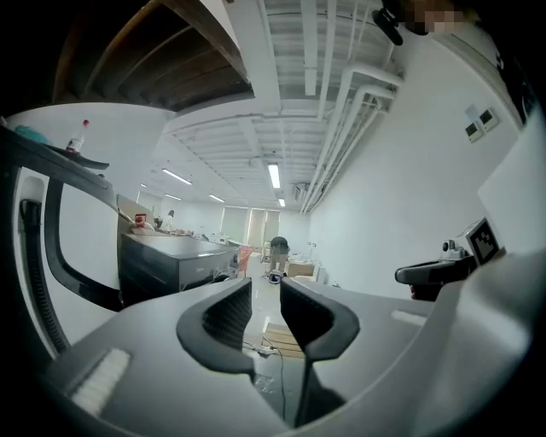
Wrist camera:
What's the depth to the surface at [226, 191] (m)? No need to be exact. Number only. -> 4.70
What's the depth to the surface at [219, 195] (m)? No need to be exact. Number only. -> 4.68
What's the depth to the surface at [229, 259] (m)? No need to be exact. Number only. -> 0.74
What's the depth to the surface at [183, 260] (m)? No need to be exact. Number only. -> 0.39
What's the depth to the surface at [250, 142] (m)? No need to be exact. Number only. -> 2.01
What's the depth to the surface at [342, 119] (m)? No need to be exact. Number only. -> 1.14
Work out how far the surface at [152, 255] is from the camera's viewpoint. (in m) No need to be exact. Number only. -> 0.40
